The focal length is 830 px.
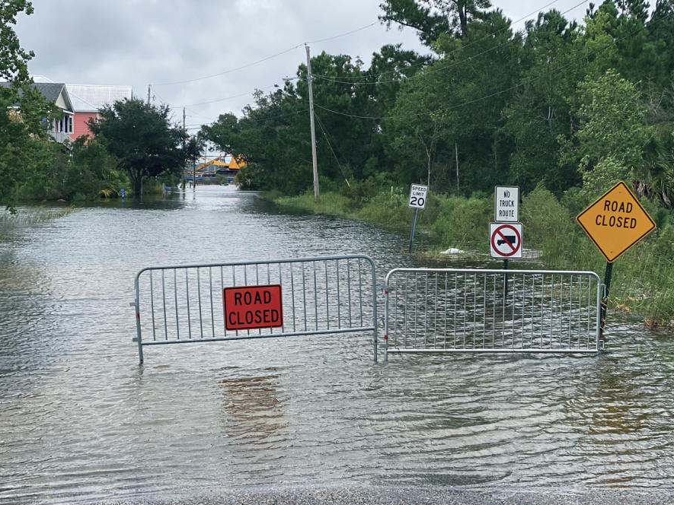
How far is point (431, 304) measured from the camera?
13.1 m

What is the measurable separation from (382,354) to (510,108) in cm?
3838

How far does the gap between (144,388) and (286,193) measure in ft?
206

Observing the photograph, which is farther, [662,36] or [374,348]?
[662,36]

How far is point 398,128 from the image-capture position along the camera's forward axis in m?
61.1

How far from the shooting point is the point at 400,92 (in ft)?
205

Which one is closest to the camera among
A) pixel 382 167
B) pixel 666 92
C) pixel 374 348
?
pixel 374 348

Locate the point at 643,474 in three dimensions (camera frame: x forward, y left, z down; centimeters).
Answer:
(567, -209, 152)

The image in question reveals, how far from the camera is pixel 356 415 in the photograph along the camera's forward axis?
7026 mm

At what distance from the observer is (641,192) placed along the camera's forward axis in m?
18.6

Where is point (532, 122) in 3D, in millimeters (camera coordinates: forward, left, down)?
(42848, -10094, -6737)

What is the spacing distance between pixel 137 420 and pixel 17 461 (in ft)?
3.82

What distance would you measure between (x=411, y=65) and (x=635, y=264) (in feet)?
191

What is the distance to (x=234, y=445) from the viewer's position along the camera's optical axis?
20.7 ft

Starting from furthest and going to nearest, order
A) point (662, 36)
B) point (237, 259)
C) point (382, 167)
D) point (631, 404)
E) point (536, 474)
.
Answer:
point (382, 167), point (662, 36), point (237, 259), point (631, 404), point (536, 474)

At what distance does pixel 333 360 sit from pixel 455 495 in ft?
13.2

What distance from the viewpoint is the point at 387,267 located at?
17984mm

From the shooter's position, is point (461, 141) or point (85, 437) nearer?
point (85, 437)

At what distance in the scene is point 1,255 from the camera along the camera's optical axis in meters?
20.6

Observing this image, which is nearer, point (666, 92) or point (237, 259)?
point (237, 259)

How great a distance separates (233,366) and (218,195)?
233ft

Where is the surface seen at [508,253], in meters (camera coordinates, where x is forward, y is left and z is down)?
(12.57, -2.59, 0.02)

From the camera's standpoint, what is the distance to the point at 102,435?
6532mm
